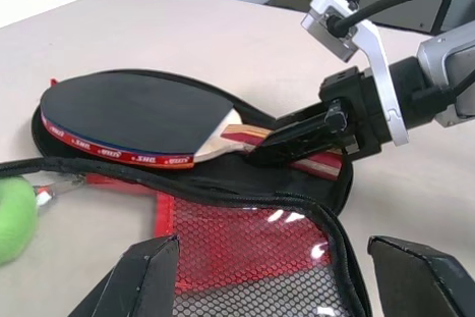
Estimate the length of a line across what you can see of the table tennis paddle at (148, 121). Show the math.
Physical size ≈ 18.3 cm
Opposite edges: (41, 104), (262, 141)
Size in pixels = √((262 - 41)² + (141 - 104)²) = 224 px
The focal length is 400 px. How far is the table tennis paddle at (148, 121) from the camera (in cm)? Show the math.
Distance = focal length × physical size / size in pixels = 400 × 18.3 / 224 = 32.7 cm
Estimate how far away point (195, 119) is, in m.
0.341
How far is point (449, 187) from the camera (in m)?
0.334
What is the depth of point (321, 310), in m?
0.225
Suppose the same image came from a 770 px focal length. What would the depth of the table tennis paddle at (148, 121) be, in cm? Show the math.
Distance = focal length × physical size / size in pixels = 770 × 18.3 / 224 = 62.9 cm
